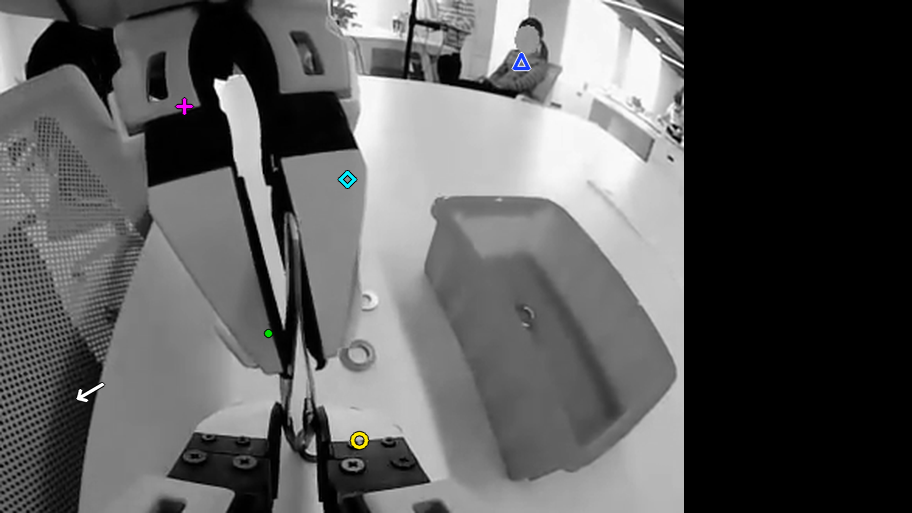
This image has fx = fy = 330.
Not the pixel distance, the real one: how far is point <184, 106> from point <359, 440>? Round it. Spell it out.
Ten centimetres.

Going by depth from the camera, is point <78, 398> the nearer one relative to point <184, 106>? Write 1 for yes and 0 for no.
0

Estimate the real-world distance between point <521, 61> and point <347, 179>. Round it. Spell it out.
Two hundred fifty-seven centimetres.

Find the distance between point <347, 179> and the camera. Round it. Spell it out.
Eight centimetres.

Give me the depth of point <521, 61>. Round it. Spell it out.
One hundred eighty centimetres.

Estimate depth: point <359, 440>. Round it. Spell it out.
Eight centimetres.

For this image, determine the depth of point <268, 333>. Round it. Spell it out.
Seven centimetres.

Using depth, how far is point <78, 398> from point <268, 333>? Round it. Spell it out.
Seventeen centimetres.

